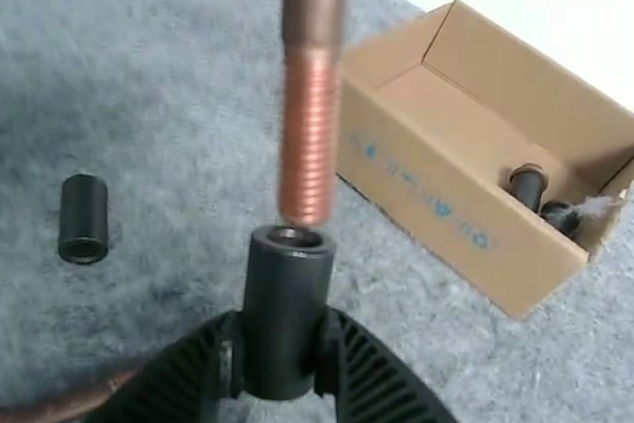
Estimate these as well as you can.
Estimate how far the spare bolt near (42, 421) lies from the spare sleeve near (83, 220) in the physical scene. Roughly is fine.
About 8 cm.
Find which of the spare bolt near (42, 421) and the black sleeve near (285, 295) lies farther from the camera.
The spare bolt, it's more distant.
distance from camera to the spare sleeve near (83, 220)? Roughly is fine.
Roughly 21 cm from the viewpoint.
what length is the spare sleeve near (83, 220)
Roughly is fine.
Roughly 4 cm at its longest.
